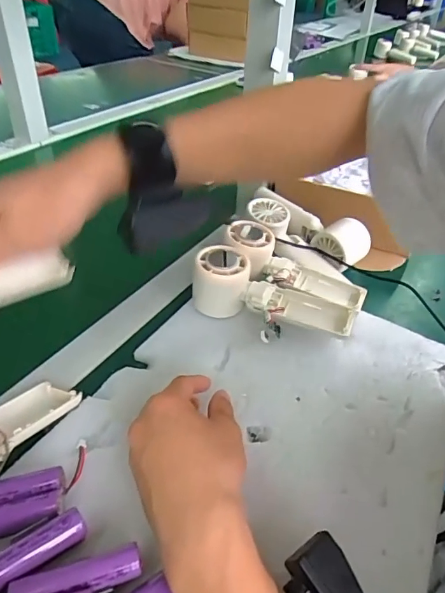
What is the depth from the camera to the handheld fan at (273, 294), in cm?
46.2
